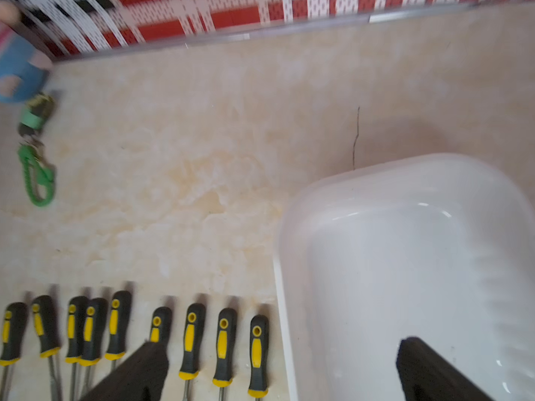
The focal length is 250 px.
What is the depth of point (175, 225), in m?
0.279
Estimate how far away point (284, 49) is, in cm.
30.0
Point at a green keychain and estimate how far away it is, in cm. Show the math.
Location: (40, 106)
Edge pixels: (35, 205), (36, 95)
Size in the image = sqrt((36 - 35)^2 + (205 - 95)^2) = 110 px
Real size: about 14.0 cm
Depth = focal length * real size / size in the image = 250 * 14.0 / 110 = 31.8 cm
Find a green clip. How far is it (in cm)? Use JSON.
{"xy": [30, 158], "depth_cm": 33.4}
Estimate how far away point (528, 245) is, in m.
0.159
